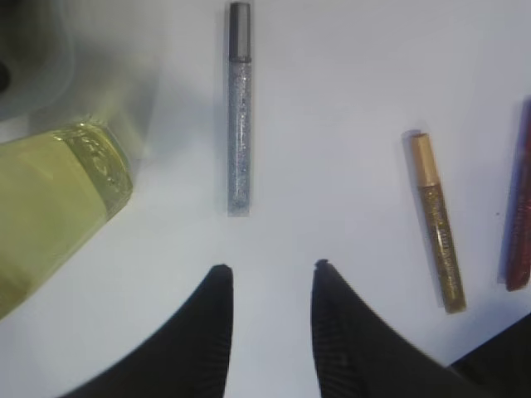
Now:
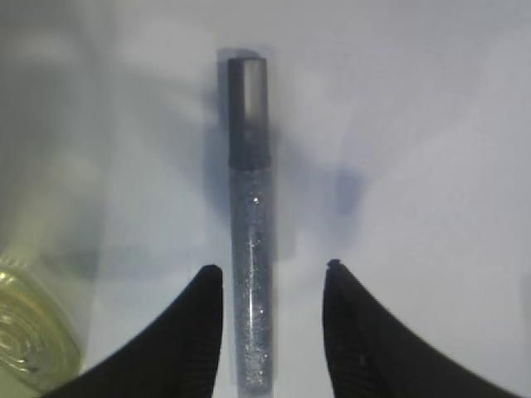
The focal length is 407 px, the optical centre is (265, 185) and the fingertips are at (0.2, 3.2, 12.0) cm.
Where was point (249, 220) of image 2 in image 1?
[238, 91]
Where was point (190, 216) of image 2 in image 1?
[204, 94]
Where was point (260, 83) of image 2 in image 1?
[246, 18]
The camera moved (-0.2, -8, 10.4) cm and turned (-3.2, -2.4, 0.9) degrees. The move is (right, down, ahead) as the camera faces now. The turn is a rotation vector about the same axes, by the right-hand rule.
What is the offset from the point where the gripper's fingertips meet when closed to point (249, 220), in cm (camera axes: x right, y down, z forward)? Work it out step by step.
Match in image 1: (238, 91)
Lens distortion: small
With the camera's turn undone = (238, 91) rotated by (3.2, 2.4, -0.9) degrees = (253, 67)
Shift in y = 67 - 220 = -153 px
Pixels from centre = 67 - 185 = -118 px
Depth = (focal length * move down - pixels from centre * move ahead) / shift = (407 * (-8) - (-118) * 10.4) / (-153) = (-3256 - (-1227.2)) / (-153) = -2028.8 / (-153) = 13.3 cm
Right of the camera = (x - centre x) * depth / focal length = (249 - 265) * 13.3 / 407 = -0.5 cm
Down from the camera = (y - centre y) * depth / focal length = (220 - 185) * 13.3 / 407 = 1.1 cm
Offset = (right, down, depth) - fingertips = (-0.5, 1.1, 13.3) - (0.2, 3.2, 12.0) = (-0.7, -2.1, 1.3) cm
Would the fingertips close on that exact spot? no
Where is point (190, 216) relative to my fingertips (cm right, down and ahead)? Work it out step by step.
Match in image 1: (204, 94)
Lens distortion: small
With the camera's turn undone = (204, 94) rotated by (3.2, 2.4, -0.9) degrees = (219, 71)
Shift in y = 71 - 216 = -145 px
Pixels from centre = 71 - 185 = -114 px
Depth = (focal length * move down - pixels from centre * move ahead) / shift = (407 * (-8) - (-114) * 10.4) / (-145) = (-3256 - (-1185.6)) / (-145) = -2070.4 / (-145) = 14.3 cm
Right of the camera = (x - centre x) * depth / focal length = (190 - 265) * 14.3 / 407 = -2.6 cm
Down from the camera = (y - centre y) * depth / focal length = (216 - 185) * 14.3 / 407 = 1.1 cm
Offset = (right, down, depth) - fingertips = (-2.6, 1.1, 14.3) - (0.2, 3.2, 12.0) = (-2.8, -2.1, 2.3) cm
Would the fingertips close on that exact spot? no
